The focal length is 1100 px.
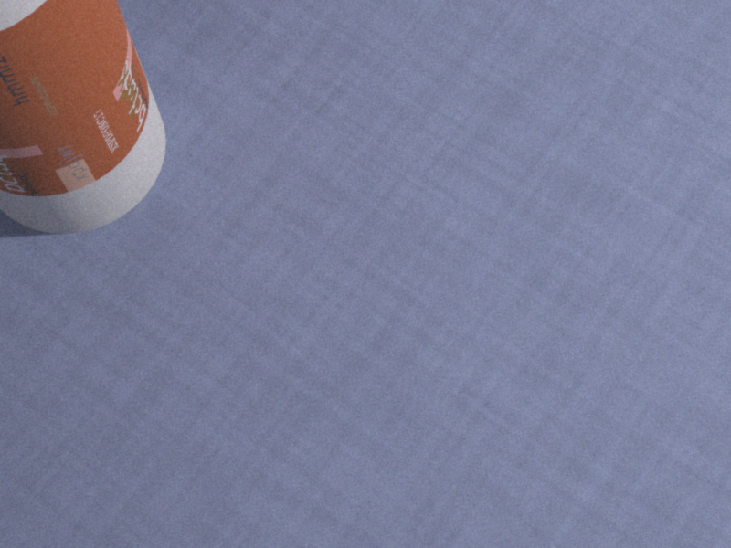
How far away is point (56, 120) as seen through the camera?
1.369 feet

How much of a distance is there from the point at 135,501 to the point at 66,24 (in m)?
0.198

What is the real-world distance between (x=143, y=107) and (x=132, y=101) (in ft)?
0.052

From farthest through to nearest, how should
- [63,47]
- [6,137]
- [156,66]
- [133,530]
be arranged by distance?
[156,66], [133,530], [6,137], [63,47]

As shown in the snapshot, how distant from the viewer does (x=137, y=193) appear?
0.502m

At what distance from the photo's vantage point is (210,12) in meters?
0.546

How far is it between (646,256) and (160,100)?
240 mm

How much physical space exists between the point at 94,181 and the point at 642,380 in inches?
9.86

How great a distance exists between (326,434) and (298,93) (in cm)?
16.7

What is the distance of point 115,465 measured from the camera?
46.4cm

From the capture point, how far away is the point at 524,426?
18.40 inches

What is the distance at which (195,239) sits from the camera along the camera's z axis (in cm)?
50.1

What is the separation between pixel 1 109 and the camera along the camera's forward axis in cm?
39.9

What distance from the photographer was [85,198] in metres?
0.477

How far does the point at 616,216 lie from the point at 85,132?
23.7cm

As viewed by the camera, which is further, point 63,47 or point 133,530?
point 133,530

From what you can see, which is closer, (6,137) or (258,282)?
(6,137)

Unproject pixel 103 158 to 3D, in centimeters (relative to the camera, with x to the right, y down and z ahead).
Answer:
(-10.9, -4.8, 45.9)

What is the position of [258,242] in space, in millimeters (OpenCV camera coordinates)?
(-49, -14, 500)

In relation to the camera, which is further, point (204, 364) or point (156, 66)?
point (156, 66)

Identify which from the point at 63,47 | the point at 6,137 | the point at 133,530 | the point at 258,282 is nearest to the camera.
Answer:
the point at 63,47

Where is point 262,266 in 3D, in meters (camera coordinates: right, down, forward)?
(-0.046, -0.004, 0.496)

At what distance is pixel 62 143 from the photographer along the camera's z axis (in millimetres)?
433
